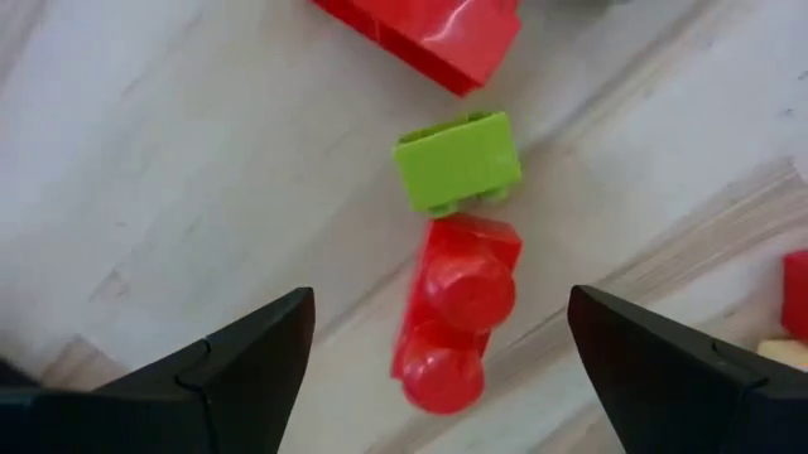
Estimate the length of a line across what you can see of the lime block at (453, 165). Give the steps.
True size ≈ 3.1 cm
Edges: (403, 182), (514, 145)
Apparent size = √((514 − 403)² + (182 − 145)²) = 117 px
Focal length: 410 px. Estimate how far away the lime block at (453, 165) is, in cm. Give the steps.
Depth = focal length × true size / apparent size = 410 × 3.1 / 117 = 10.9 cm
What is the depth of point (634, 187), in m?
0.14
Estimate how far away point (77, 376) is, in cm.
17.8
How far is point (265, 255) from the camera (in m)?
0.16
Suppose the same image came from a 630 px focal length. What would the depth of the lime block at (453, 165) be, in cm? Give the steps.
Depth = focal length × true size / apparent size = 630 × 3.1 / 117 = 16.7 cm
